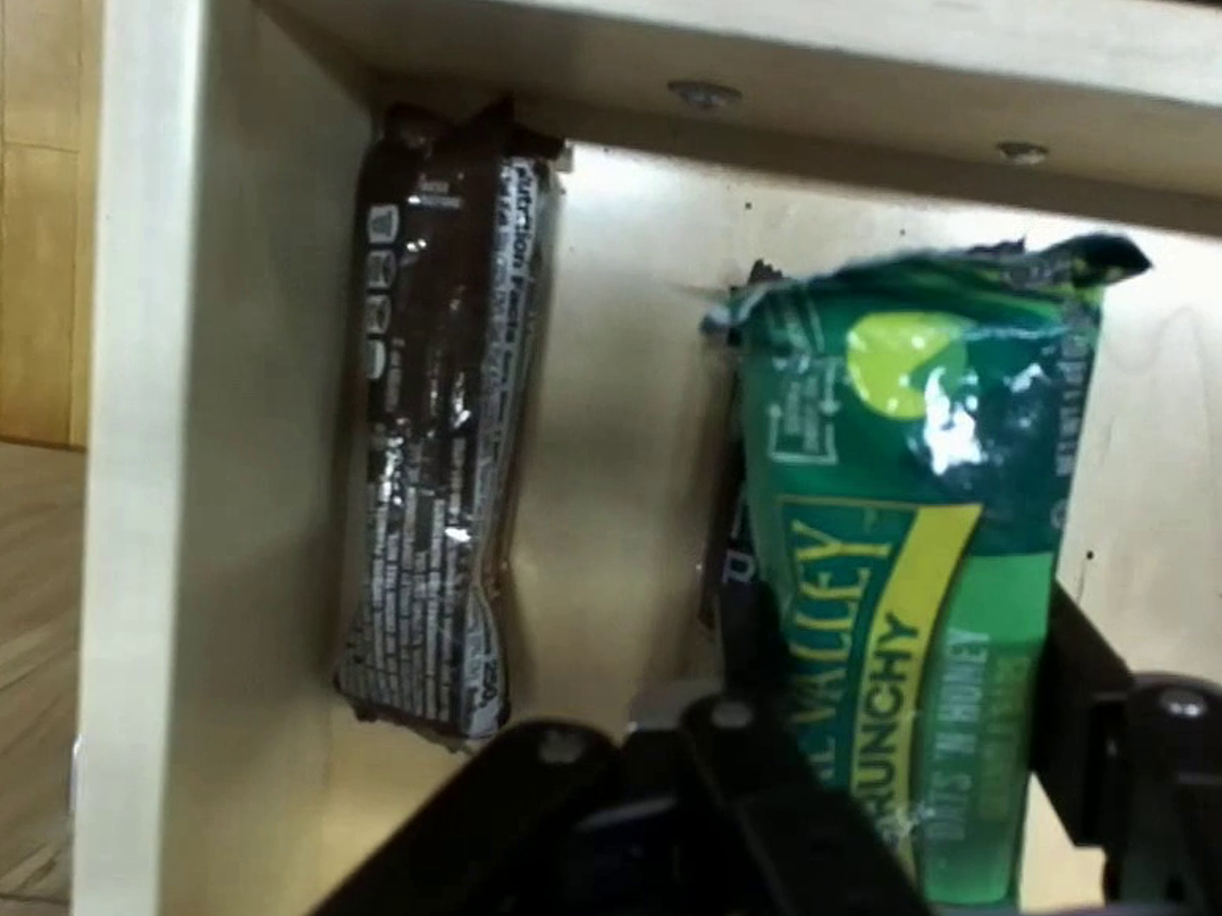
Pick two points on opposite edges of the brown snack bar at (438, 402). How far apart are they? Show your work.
Real size ≈ 12.2 cm
Edge pixels: (403, 725), (469, 117)
Size in the image = √((469 − 403)² + (725 − 117)²) = 612 px
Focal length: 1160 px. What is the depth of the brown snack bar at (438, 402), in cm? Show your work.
Depth = focal length × real size / size in the image = 1160 × 12.2 / 612 = 23.1 cm
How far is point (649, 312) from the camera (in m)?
0.247
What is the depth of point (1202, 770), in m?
0.111
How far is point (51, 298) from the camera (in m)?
0.950
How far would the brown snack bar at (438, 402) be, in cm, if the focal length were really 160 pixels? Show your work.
Depth = focal length × real size / size in the image = 160 × 12.2 / 612 = 3.2 cm
